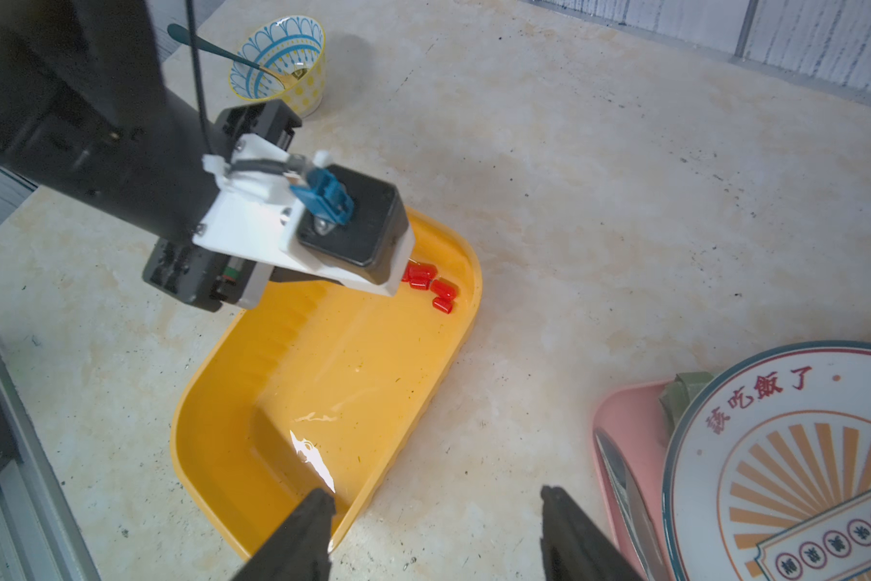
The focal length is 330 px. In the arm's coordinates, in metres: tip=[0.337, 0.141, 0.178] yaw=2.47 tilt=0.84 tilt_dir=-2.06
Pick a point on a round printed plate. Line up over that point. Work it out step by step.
Round printed plate: at (788, 465)
Where the gripper would land: (483, 459)
Offset right in the picture: about 0.187 m
Offset up in the picture: about 0.002 m
Picture right, in the arm's axes = (cos(yaw), sin(yaw)) = (cos(2.47), sin(2.47)) = (-0.783, 0.622)
Picture up, in the arm's axes = (-sin(yaw), cos(yaw)) = (-0.622, -0.783)
Move = offset right * picture right + offset up * picture up = 0.187 * (-0.783, 0.622) + 0.002 * (-0.622, -0.783) = (-0.148, 0.115) m
Goal = tip + move = (0.337, 0.141) + (-0.148, 0.115) = (0.189, 0.256) m
Length of the move = sqrt((-0.148)^2 + 0.115^2) = 0.187 m
Lined up already (within 0.02 m)? 0.187 >= 0.02, so no
